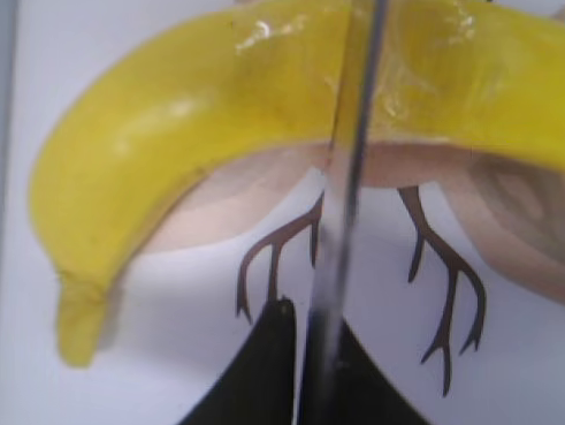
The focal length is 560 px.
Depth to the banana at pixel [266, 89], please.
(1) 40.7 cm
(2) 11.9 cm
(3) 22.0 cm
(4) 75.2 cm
(2) 11.9 cm
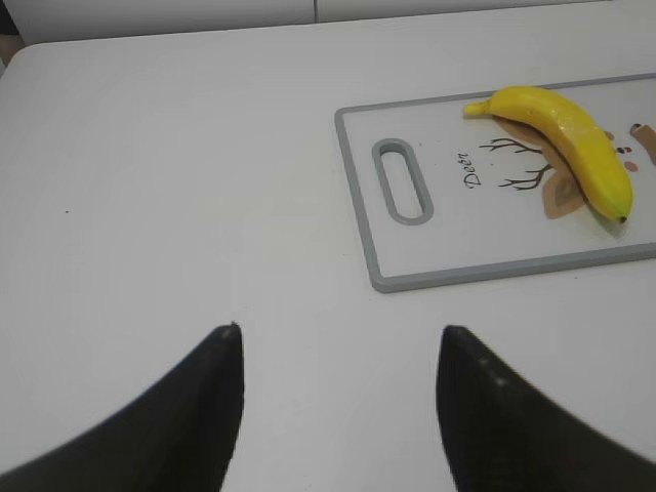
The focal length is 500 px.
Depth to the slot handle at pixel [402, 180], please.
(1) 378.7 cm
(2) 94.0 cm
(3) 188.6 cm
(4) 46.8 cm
(4) 46.8 cm
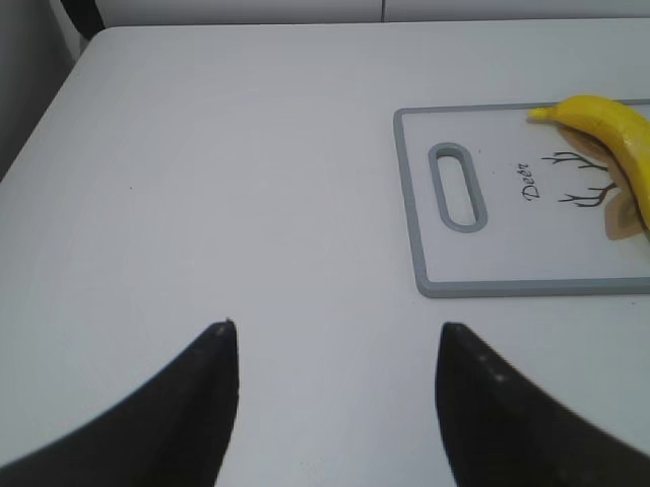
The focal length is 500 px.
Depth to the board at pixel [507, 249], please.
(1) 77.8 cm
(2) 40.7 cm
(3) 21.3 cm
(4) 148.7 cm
(2) 40.7 cm
